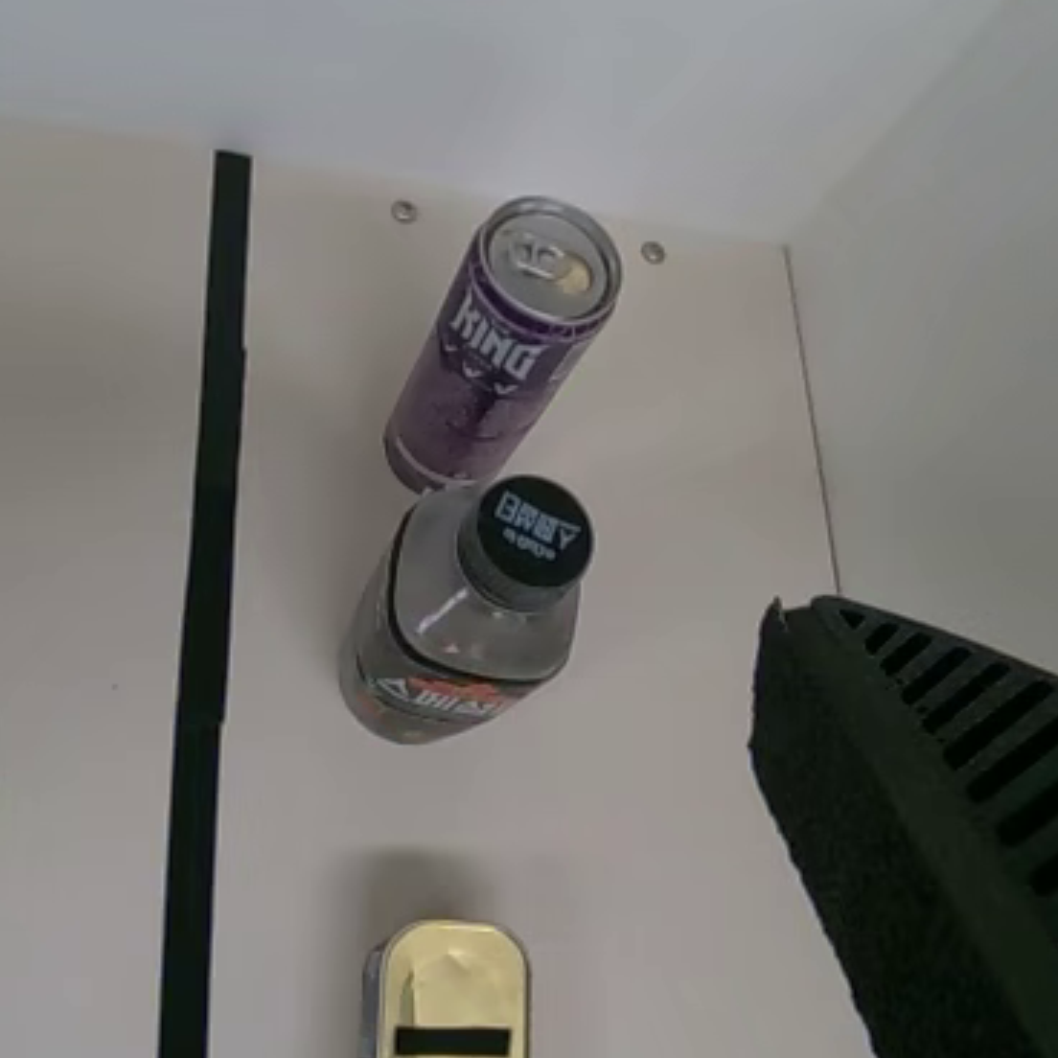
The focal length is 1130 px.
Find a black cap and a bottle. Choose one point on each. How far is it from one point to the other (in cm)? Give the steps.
Black cap: at (536, 536), depth: about 34.7 cm
Bottle: at (464, 622), depth: about 36.6 cm
Gap across the image: about 3.5 cm
Depth gap = 36.6 - 34.7 = 1.9 cm
Distance = sqrt(gap across the image^2 + depth gap^2) = sqrt(3.5^2 + 1.9^2) = 4.0 cm
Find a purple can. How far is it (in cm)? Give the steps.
Location: (536, 288)
Opposite edges: (438, 321), (559, 381)
Apparent span = sqrt((559 - 438)^2 + (381 - 321)^2) = 135 px
Physical span: about 5.1 cm
Distance from the camera = focal length * physical span / apparent span = 1130 * 5.1 / 135 = 42.7 cm
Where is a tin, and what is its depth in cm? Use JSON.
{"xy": [444, 993], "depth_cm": 40.6}
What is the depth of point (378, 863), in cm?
46.2
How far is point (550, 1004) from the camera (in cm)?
46.0
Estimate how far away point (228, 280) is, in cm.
54.3
